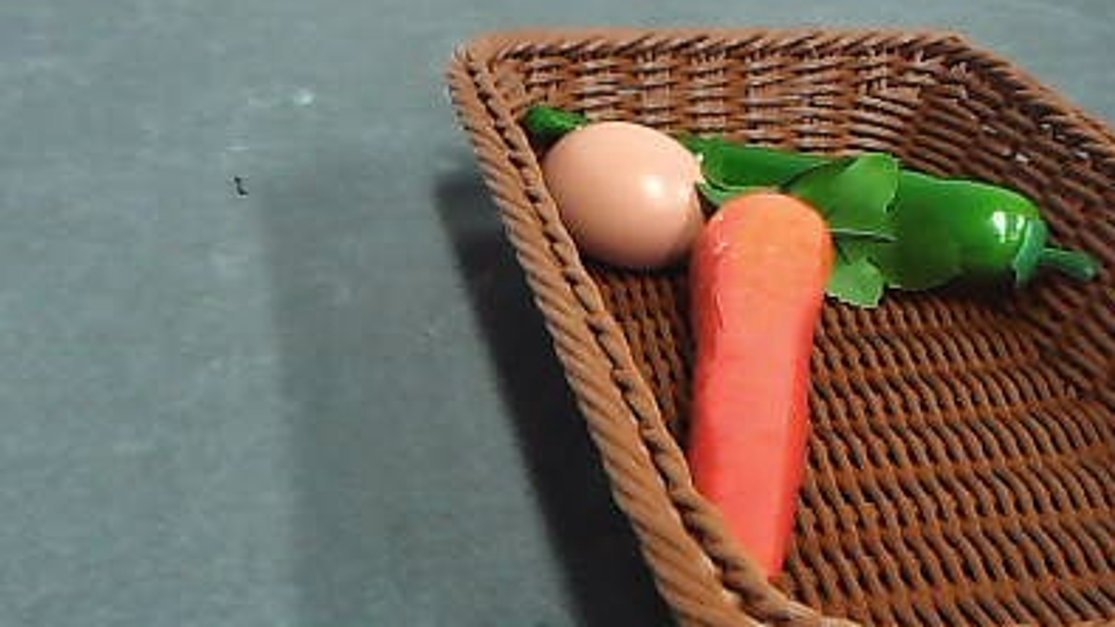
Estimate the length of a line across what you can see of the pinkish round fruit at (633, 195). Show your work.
Physical span ~ 5.1 cm
Opposite edges: (596, 121), (667, 263)
Span in pixels = sqrt((667 - 596)**2 + (263 - 121)**2) = 159 px
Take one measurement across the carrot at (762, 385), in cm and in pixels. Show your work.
Physical span ~ 2.9 cm
Opposite edges: (692, 375), (809, 392)
Span in pixels = sqrt((809 - 692)**2 + (392 - 375)**2) = 118 px
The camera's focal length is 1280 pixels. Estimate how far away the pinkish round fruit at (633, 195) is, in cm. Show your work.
Distance = focal length * physical span / span in pixels = 1280 * 5.1 / 159 = 41.1 cm
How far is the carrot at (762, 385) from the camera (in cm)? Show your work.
Distance = focal length * physical span / span in pixels = 1280 * 2.9 / 118 = 31.5 cm
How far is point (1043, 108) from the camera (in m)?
0.42
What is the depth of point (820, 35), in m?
0.46
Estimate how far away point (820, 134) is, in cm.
47.1
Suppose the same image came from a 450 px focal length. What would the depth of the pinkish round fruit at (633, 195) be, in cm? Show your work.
Distance = focal length * physical span / span in pixels = 450 * 5.1 / 159 = 14.4 cm
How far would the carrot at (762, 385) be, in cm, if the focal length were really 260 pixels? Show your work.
Distance = focal length * physical span / span in pixels = 260 * 2.9 / 118 = 6.4 cm
